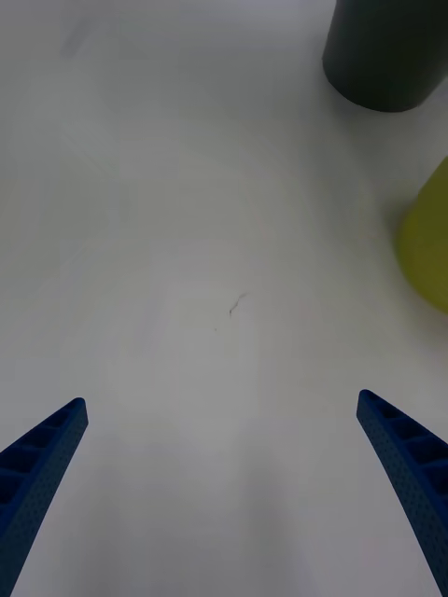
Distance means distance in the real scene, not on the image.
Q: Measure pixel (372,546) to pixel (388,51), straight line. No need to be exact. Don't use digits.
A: Twenty inches.
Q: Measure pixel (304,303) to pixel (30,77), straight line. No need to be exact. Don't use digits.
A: Sixteen inches.
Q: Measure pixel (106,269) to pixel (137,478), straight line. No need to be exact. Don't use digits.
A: Seven inches.
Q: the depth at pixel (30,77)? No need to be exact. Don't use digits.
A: Seventeen inches.
